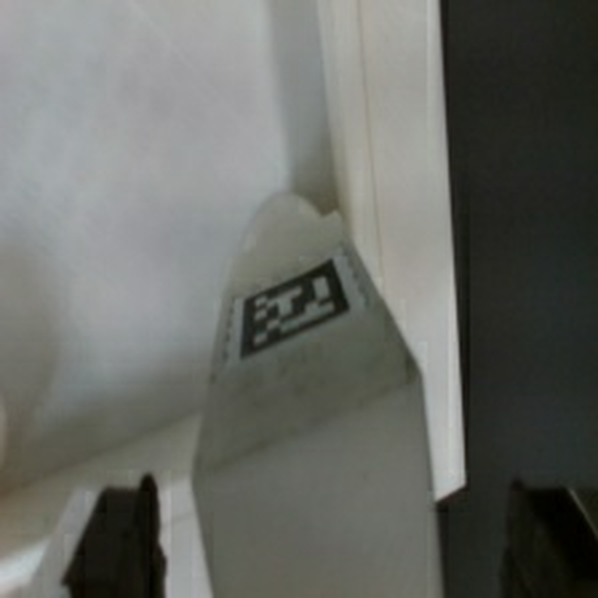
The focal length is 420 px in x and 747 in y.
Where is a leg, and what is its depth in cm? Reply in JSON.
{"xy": [308, 428], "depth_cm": 5.8}
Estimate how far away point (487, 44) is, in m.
0.140
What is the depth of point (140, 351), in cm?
14.5
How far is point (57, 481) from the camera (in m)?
0.143
